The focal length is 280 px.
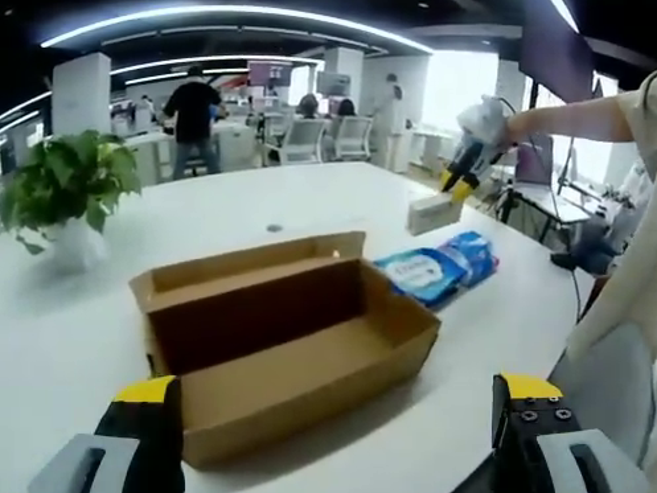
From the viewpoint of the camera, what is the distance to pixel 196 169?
2.887 metres

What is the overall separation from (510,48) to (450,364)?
5.304m

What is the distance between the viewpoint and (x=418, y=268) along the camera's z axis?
463 millimetres

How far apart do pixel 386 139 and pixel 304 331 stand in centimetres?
360.9

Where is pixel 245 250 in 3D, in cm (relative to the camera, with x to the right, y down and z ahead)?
(-14.2, 0.6, 46.2)

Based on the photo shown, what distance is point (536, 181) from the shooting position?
853 millimetres

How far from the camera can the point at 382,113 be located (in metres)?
3.424

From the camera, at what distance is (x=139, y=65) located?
417.5cm

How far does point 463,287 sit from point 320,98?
3718mm

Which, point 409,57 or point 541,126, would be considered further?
point 409,57

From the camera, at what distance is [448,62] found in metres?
4.312

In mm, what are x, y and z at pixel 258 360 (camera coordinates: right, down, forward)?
(-89, 141, 322)

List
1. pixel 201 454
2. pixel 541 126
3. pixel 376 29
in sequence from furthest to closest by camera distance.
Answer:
1. pixel 376 29
2. pixel 541 126
3. pixel 201 454

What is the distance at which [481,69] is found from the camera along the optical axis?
3834 mm

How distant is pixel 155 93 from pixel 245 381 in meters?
7.168

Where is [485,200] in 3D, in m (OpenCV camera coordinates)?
(1.538, -0.469, 2.412)

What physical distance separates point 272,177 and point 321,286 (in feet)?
2.476

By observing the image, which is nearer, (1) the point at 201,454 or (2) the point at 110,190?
(1) the point at 201,454

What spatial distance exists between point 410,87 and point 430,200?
583.4 cm

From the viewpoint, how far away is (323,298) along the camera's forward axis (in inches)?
14.83

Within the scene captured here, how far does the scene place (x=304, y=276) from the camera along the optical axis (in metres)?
0.350

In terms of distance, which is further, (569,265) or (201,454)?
(569,265)

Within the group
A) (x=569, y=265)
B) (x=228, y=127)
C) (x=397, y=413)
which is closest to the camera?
(x=397, y=413)
